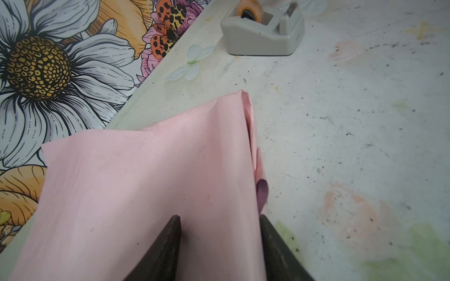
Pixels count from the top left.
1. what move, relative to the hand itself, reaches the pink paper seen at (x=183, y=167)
Shift 25 millimeters left, 17 millimeters up and 31 millimeters forward.
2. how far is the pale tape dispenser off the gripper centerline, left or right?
My estimate is 63 millimeters right.
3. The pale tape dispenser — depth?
Approximately 222 millimeters.
